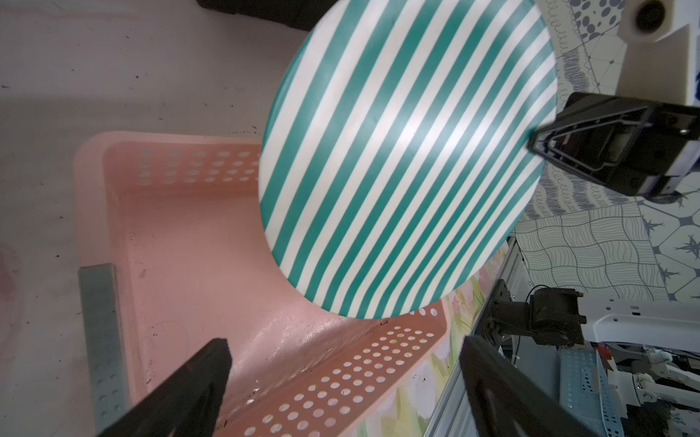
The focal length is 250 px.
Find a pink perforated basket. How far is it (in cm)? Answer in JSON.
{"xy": [168, 210], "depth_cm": 20.4}
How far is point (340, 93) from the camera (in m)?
0.131
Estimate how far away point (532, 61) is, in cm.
15.8
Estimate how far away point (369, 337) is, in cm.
30.2
